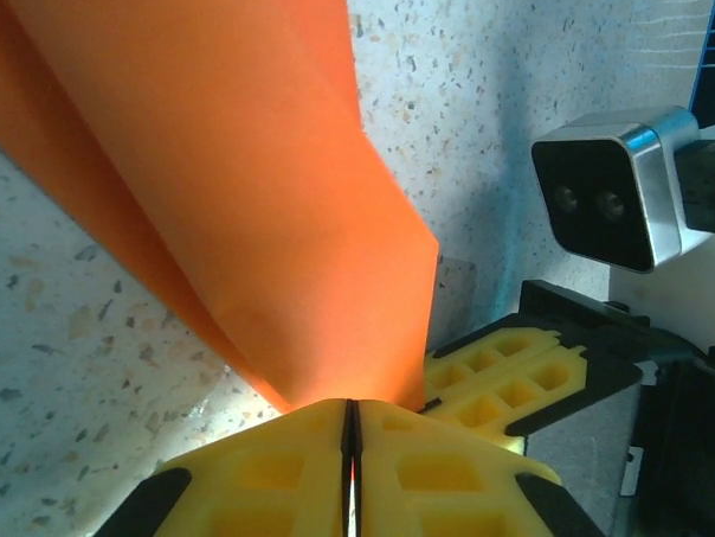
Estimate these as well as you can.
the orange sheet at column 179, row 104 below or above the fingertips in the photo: above
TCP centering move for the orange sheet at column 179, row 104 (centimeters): left 2.8 and up 6.0
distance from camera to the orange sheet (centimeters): 7.4
